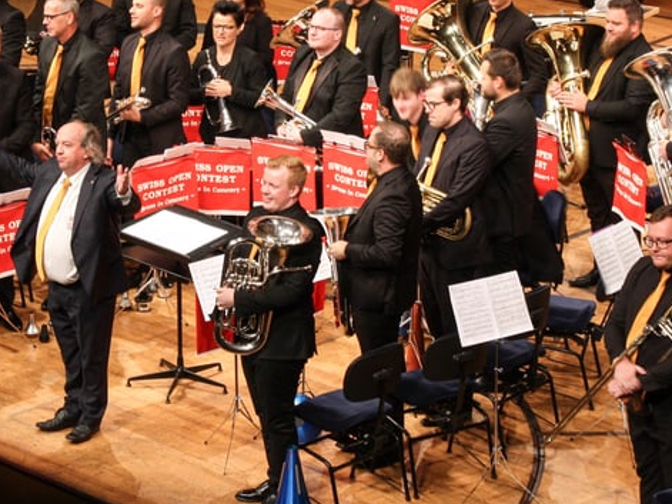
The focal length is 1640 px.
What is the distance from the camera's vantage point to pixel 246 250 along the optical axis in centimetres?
683

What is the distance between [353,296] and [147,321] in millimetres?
2169

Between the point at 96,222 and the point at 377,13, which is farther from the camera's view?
the point at 377,13

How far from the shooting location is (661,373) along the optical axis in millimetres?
6345

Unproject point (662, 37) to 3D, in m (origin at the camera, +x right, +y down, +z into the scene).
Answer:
(2.91, -1.91, 14.65)

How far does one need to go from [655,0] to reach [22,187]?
9111mm

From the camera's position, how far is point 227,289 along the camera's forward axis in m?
6.78

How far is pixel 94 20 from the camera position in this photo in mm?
10420

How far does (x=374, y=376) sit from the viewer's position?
267 inches

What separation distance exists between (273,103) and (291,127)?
0.59 feet

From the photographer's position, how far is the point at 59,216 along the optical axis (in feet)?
24.5

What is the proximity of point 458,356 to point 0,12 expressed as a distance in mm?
3990

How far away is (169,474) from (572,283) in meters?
3.16

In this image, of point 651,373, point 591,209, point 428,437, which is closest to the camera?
point 651,373

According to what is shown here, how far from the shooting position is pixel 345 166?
27.8 feet

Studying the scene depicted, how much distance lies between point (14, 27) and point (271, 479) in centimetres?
376

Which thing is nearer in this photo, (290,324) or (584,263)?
(290,324)

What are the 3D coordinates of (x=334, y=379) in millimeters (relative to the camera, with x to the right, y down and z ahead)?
(-7, 651, 8430)

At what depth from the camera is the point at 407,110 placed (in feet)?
26.4

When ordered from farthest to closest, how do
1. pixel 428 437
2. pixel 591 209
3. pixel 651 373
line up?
1. pixel 591 209
2. pixel 428 437
3. pixel 651 373

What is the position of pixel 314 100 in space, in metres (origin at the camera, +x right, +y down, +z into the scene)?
(-0.12, -0.84, 9.12)

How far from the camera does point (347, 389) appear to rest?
6711 mm
